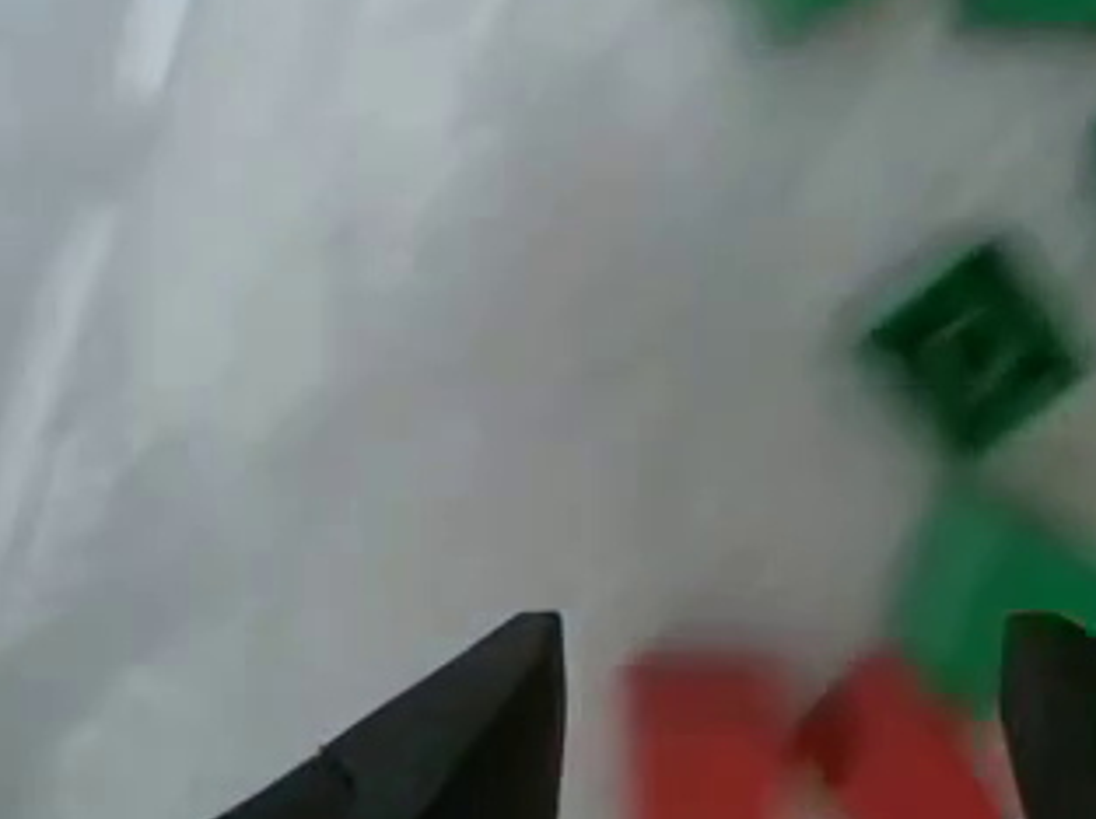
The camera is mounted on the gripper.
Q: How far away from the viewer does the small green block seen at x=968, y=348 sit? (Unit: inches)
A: about 8.4 in
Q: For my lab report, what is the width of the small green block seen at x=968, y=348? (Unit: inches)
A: about 1.2 in
